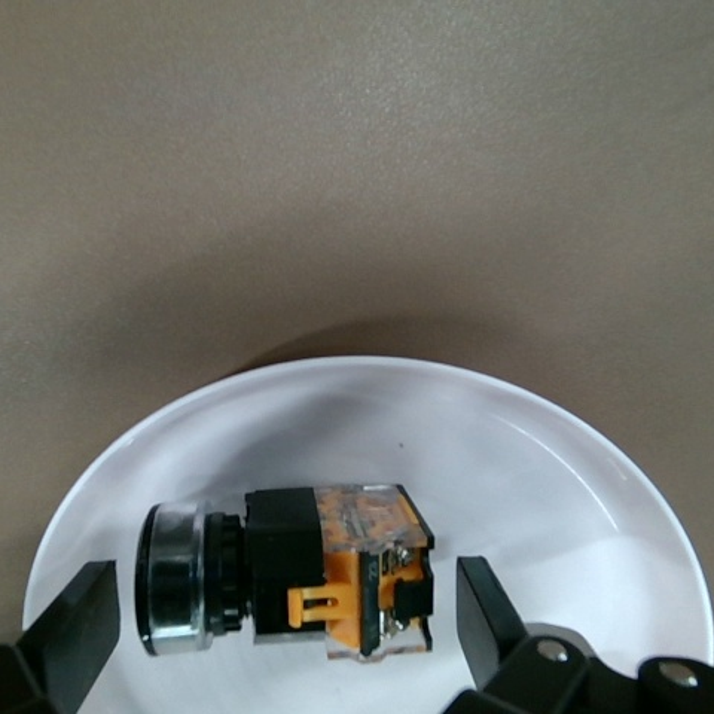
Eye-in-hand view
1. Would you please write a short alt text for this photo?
A black and orange electrical component with a silver collar lies on a white plate between two black gripper fingers.
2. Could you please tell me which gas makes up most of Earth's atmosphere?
Nitrogen makes up most of Earth's atmosphere, at about 78 percent.
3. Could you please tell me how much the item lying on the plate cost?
I'm sorry, but the photo doesn't show what it cost, so I can't tell.
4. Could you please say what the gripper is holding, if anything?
Nothing, as far as I can see.
5. fingertips—the orange switch @ <290, 571> distance? Answer in a sentence.
From the fingertips, the distance to the orange switch @ <290, 571> comes to 3.5cm.
